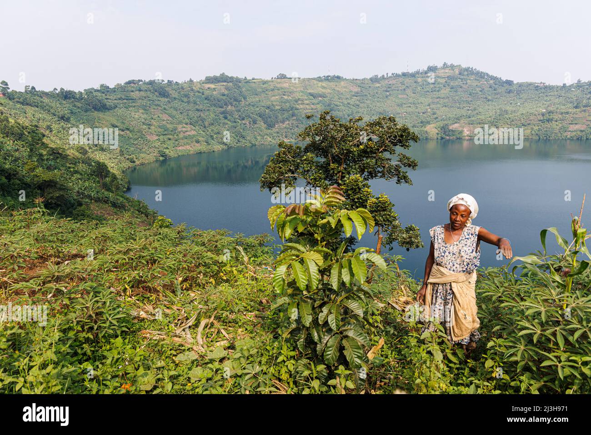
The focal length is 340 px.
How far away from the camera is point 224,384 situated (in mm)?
2570

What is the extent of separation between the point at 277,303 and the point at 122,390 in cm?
125

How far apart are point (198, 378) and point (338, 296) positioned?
1.25m

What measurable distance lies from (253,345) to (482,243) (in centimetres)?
3622

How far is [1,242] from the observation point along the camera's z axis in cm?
480

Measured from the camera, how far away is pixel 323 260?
2.22 m

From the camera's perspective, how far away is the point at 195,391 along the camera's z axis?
249 centimetres

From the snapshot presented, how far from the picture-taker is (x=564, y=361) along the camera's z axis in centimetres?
215

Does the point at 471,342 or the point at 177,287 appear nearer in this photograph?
the point at 471,342

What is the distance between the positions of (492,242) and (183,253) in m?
3.94

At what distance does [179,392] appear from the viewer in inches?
98.7

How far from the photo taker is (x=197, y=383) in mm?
2568

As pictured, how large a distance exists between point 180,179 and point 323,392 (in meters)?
58.5

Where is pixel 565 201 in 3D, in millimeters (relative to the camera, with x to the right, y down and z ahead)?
(31299, -1846, 39469)

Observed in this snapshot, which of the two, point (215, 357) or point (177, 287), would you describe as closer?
point (215, 357)

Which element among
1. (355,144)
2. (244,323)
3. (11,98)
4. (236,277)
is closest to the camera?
(244,323)

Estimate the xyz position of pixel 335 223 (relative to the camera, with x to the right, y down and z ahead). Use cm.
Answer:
(27, 4, 230)

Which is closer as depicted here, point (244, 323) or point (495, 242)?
point (495, 242)

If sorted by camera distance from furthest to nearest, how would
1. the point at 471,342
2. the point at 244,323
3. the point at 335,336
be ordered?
1. the point at 244,323
2. the point at 471,342
3. the point at 335,336

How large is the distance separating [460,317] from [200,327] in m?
2.45

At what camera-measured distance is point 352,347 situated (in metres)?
2.44

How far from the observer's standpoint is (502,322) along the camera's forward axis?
298 centimetres

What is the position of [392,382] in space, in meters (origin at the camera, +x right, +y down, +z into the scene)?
(0.79, 1.33, 2.75)
